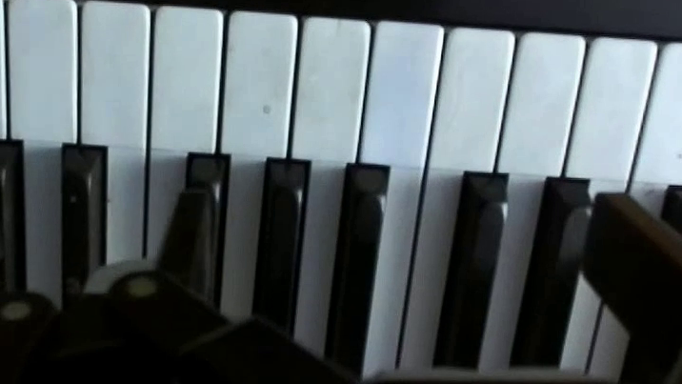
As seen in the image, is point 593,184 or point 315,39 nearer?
point 315,39

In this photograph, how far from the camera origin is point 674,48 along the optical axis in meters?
0.237

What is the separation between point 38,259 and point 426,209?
0.137 m

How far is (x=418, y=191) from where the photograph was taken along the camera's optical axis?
244 millimetres

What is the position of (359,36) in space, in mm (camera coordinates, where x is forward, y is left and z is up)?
(225, -6, 50)

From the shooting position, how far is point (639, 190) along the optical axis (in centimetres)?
25.2

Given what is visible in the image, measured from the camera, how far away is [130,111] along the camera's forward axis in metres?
0.225

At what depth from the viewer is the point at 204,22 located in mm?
218

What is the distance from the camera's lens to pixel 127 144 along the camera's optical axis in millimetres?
228

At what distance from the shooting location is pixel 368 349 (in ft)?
0.857

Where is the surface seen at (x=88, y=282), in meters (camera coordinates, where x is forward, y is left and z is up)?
(0.231, 0.086, -0.031)

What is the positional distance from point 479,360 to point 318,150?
9.8 centimetres

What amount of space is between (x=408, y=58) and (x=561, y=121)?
0.056 meters

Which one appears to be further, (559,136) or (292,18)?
(559,136)

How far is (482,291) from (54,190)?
0.152 meters

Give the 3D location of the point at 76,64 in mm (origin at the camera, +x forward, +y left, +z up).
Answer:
(218, 86, 41)

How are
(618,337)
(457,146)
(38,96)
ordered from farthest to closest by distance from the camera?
(618,337) → (457,146) → (38,96)

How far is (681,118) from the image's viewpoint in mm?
245

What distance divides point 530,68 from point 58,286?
17.7cm

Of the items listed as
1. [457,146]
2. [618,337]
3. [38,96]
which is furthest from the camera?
[618,337]

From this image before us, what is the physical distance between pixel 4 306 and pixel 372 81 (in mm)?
151

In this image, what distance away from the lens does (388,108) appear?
23.3cm

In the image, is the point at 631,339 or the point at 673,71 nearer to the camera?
the point at 673,71
